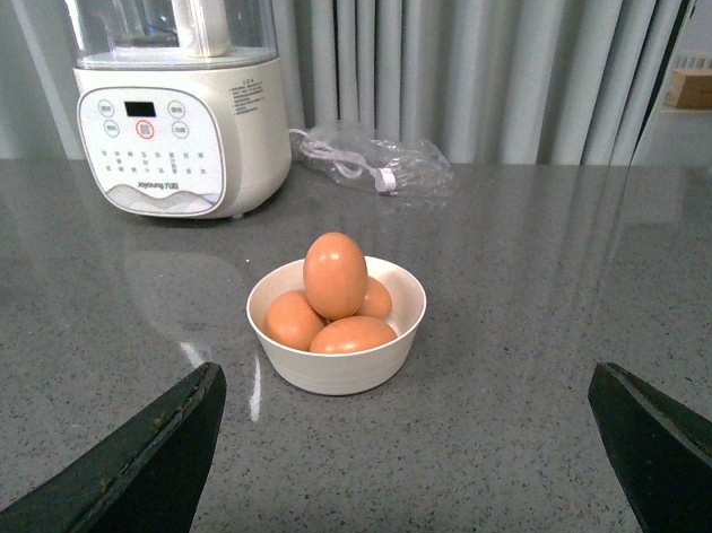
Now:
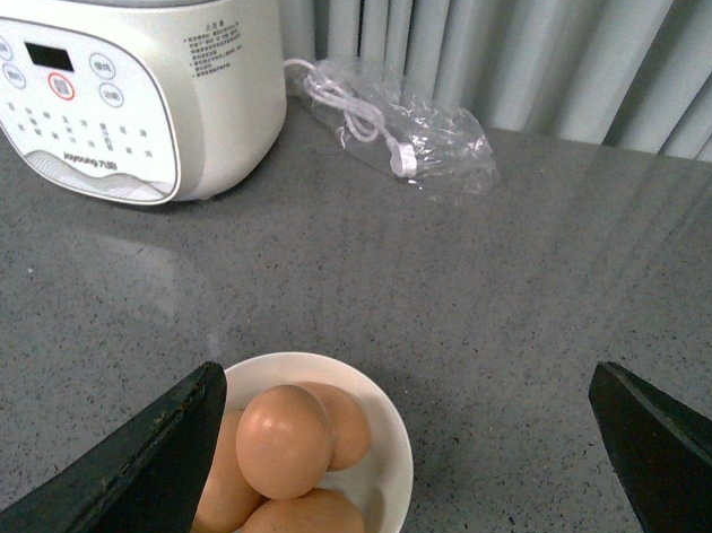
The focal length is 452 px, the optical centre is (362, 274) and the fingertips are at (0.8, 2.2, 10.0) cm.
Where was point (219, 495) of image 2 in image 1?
[294, 320]
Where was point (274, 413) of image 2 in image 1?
[328, 250]
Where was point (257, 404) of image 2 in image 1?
[314, 249]
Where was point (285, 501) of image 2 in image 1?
[340, 322]
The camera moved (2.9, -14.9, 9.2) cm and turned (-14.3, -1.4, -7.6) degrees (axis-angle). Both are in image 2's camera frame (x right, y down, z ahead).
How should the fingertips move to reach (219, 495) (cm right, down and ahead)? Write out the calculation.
Same point in image 1: (294, 320)
Lens distortion: small
Without the rotation = (294, 320) rotated by (14.3, 1.4, 7.6) degrees = (307, 198)
Shift in y = 198 - 495 = -297 px
Pixels from centre = 198 - 274 = -76 px
Depth = (focal length * move down - pixels from centre * move ahead) / shift = (452 * (-14.9) - (-76) * 9.2) / (-297) = (-6734.8 - (-699.2)) / (-297) = -6035.6 / (-297) = 20.3 cm
Right of the camera = (x - centre x) * depth / focal length = (219 - 362) * 20.3 / 452 = -6.4 cm
Down from the camera = (y - centre y) * depth / focal length = (495 - 274) * 20.3 / 452 = 9.9 cm
From the fingertips = (right, down, depth) - fingertips = (-6.4, 9.9, 20.3) - (0.8, 2.2, 10.0) = (-7.2, 7.7, 10.3) cm
Is that point where the fingertips would close? no
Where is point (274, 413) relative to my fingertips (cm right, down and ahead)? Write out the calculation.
Same point in image 1: (328, 250)
Lens distortion: small
Without the rotation = (328, 250) rotated by (14.3, 1.4, 7.6) degrees = (349, 129)
Shift in y = 129 - 413 = -284 px
Pixels from centre = 129 - 274 = -145 px
Depth = (focal length * move down - pixels from centre * move ahead) / shift = (452 * (-14.9) - (-145) * 9.2) / (-284) = (-6734.8 - (-1334)) / (-284) = -5400.8 / (-284) = 19.0 cm
Right of the camera = (x - centre x) * depth / focal length = (274 - 362) * 19.0 / 452 = -3.7 cm
Down from the camera = (y - centre y) * depth / focal length = (413 - 274) * 19.0 / 452 = 5.8 cm
From the fingertips = (right, down, depth) - fingertips = (-3.7, 5.8, 19.0) - (0.8, 2.2, 10.0) = (-4.5, 3.6, 9.0) cm
Is that point where the fingertips would close? no
